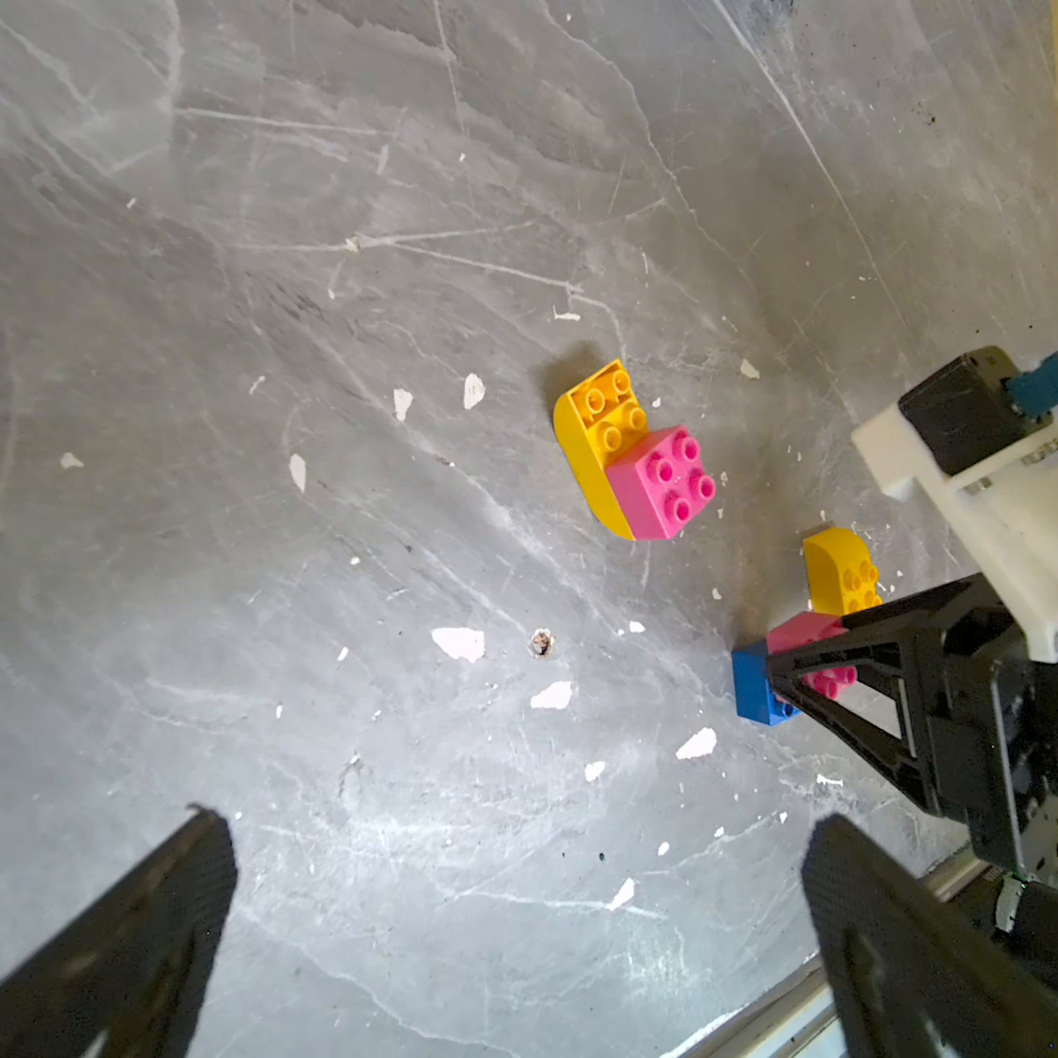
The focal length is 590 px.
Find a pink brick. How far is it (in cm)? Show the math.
Location: (660, 482)
Edges: (619, 504), (702, 466)
Span in pixels = √((702 - 619)² + (504 - 466)²) = 91 px
True span ≈ 3.6 cm
Distance from the camera = focal length · true span / span in pixels = 590 · 3.6 / 91 = 23.3 cm
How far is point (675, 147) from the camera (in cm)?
29.5
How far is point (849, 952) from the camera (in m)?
0.083
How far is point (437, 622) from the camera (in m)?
0.217
